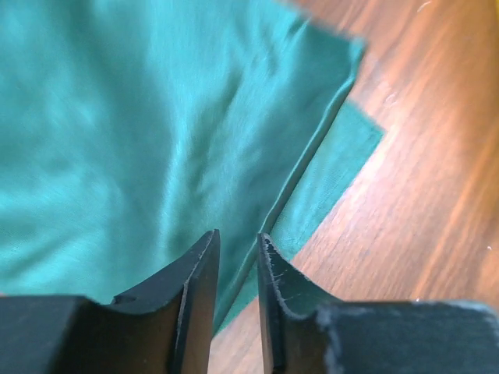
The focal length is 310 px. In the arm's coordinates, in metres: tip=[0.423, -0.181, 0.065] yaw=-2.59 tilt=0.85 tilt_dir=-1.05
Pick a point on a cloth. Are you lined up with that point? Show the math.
Cloth: pixel (164, 121)
Spot straight below the gripper: (237, 227)
Error right in the image ≈ -0.047 m
Error up in the image ≈ 0.067 m
Image right, in the arm's axes = (cos(yaw), sin(yaw)) = (cos(-2.59), sin(-2.59)) = (-0.852, -0.524)
Image up, in the arm's axes = (-sin(yaw), cos(yaw)) = (0.524, -0.852)
Move = error right * image right + error up * image up = -0.047 * (-0.852, -0.524) + 0.067 * (0.524, -0.852) = (0.075, -0.032) m
New position = tip + move = (0.423, -0.181) + (0.075, -0.032) = (0.498, -0.213) m
Distance to move = sqrt(0.075^2 + (-0.032)^2) = 0.082 m
Lined up (within 0.02 m)? 0.082 >= 0.02, so no
